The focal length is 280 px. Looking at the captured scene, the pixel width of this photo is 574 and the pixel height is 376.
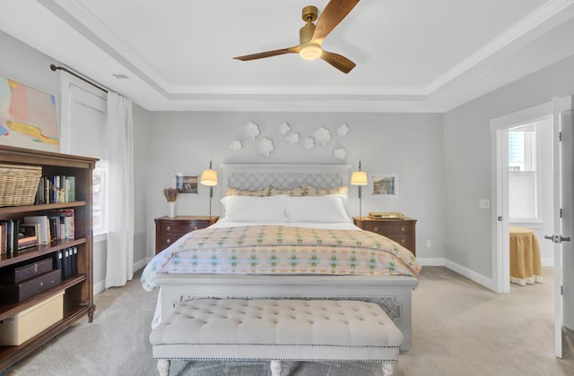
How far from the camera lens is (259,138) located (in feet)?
15.6

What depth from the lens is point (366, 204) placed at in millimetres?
4805

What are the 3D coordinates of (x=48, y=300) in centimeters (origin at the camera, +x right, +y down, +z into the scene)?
(-205, 97, 238)

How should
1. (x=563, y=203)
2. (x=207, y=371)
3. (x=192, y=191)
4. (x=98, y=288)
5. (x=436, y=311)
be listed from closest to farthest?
(x=207, y=371) → (x=563, y=203) → (x=436, y=311) → (x=98, y=288) → (x=192, y=191)

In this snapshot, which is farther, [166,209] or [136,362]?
[166,209]

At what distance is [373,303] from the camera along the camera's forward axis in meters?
2.22

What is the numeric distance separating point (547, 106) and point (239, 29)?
10.9 feet

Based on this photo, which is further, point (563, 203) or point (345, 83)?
point (345, 83)

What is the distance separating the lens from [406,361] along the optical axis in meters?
2.18

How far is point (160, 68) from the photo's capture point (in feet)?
11.7

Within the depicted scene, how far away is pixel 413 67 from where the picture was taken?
3.55 m

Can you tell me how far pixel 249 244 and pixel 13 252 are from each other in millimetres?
1800

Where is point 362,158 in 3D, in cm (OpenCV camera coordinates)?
(132, -51, 482)

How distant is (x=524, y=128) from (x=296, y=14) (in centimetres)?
482

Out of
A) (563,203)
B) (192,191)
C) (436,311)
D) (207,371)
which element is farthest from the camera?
(192,191)

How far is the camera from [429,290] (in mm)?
3652

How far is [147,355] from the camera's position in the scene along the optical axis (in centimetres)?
223

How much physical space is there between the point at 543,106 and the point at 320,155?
286cm

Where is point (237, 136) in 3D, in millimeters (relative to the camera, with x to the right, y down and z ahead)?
(-860, -891, 4766)

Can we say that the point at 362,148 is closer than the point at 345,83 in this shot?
No

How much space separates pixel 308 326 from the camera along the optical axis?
1.79 meters

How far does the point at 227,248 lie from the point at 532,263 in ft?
14.1

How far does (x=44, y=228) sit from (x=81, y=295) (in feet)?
2.61
